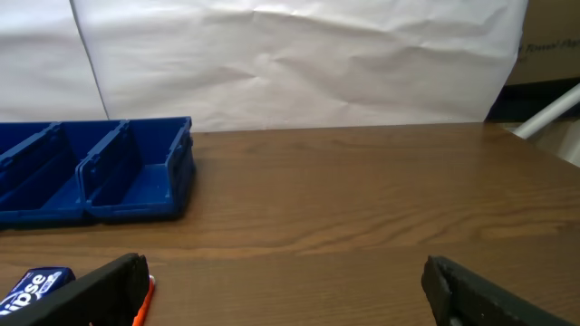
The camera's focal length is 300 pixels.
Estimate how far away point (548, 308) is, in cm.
26.8
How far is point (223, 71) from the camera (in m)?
0.533
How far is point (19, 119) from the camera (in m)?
0.546
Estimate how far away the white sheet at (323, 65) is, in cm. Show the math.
Real size ≈ 78.8 cm
Opposite edges: (95, 65), (512, 65)
Apparent size = 512 - 95 = 417 px
Depth = focal length × real size / apparent size = 300 × 78.8 / 417 = 56.7 cm
